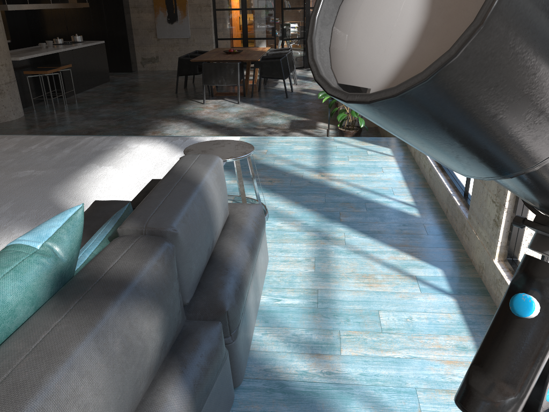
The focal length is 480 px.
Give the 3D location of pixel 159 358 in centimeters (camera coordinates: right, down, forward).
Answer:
(-32, 42, 133)

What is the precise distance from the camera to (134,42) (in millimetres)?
13210

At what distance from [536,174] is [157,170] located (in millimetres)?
3970

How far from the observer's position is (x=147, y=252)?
1.39 meters

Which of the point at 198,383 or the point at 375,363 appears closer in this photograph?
the point at 198,383

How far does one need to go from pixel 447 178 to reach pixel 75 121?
21.3 ft

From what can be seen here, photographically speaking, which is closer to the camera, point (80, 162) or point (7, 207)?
point (7, 207)

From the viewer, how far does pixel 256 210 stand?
7.95 feet

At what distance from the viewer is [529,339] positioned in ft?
1.51

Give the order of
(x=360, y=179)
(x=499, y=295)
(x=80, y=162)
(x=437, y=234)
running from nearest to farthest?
(x=499, y=295), (x=437, y=234), (x=360, y=179), (x=80, y=162)

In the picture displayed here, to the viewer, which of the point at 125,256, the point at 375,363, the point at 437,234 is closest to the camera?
the point at 125,256

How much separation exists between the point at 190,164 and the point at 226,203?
0.24m

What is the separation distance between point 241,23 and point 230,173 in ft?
33.1

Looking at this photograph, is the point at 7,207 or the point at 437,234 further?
the point at 7,207

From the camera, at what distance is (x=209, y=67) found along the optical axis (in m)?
8.80

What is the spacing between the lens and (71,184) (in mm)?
3843

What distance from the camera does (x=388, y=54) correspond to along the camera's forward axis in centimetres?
25

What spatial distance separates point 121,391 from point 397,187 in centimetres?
292

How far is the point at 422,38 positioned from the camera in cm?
23

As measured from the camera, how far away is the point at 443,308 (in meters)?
2.24

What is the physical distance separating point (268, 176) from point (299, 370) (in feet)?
7.41

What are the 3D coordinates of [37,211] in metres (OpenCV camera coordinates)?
(-1.67, 0.04, 3.35)

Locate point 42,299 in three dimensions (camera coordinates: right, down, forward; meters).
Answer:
(-0.57, 0.23, 1.17)
